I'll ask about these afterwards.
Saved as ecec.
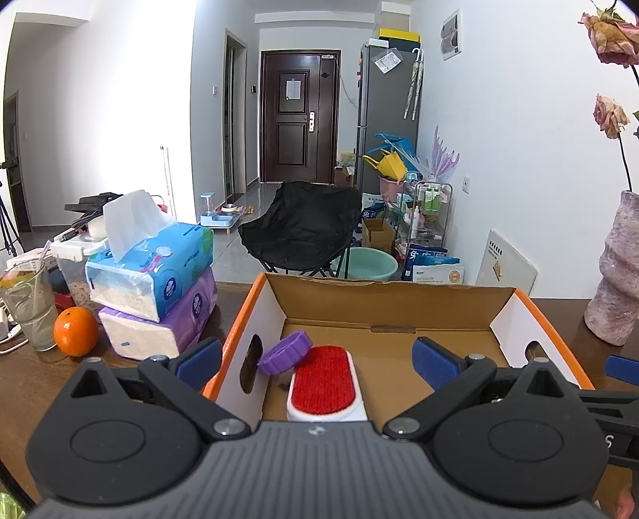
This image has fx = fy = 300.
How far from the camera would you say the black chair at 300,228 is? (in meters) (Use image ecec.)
About 1.6m.

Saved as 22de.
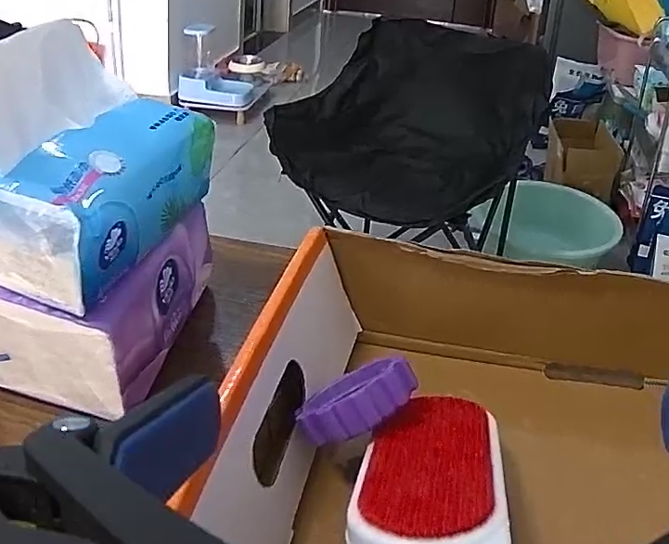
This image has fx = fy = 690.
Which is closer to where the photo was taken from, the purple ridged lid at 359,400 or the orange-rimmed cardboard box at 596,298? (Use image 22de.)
The purple ridged lid.

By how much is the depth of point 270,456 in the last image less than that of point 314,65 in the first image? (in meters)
3.4m.

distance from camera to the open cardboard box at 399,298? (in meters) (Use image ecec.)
About 0.3m.

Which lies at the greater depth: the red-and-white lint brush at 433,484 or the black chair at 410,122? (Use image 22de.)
The black chair.

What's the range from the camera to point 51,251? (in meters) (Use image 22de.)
About 0.3m.

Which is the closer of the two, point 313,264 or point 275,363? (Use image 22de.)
Point 275,363.

